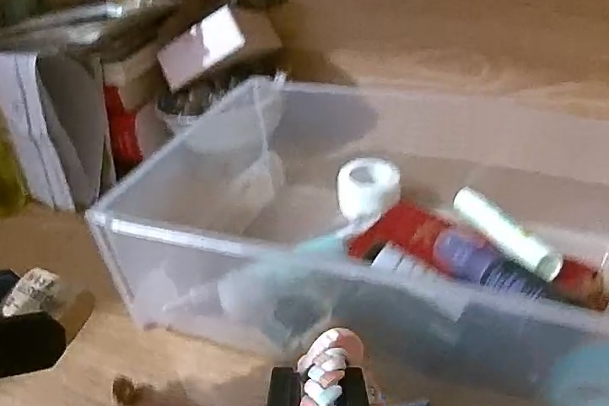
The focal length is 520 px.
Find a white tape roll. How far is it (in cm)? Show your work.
Position in the image: (367, 181)
Endpoints: (338, 190), (400, 186)
Size in the image = √((400 - 338)² + (190 - 186)²) = 62 px
True size ≈ 3.8 cm
Depth = focal length × true size / size in the image = 520 × 3.8 / 62 = 31.9 cm
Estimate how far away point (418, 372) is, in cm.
21.0
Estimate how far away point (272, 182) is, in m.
0.364
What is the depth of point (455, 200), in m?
0.316
